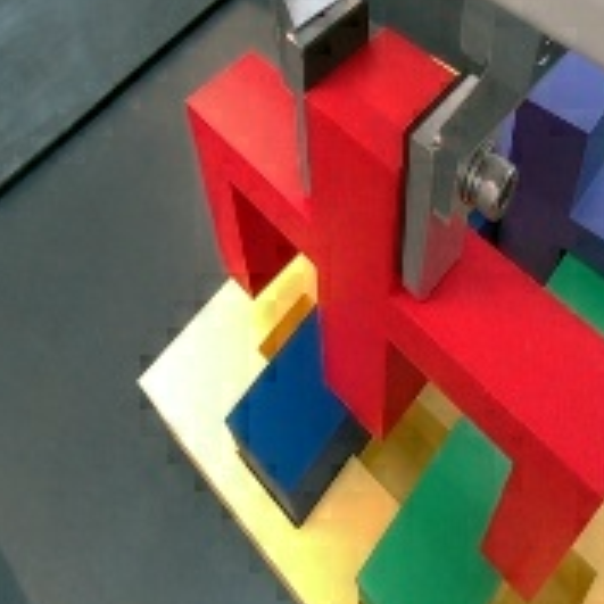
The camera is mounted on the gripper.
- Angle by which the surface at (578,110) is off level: 2 deg
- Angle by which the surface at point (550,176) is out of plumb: 0 deg
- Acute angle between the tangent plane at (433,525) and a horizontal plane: 1 deg
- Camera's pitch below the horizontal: 52 deg
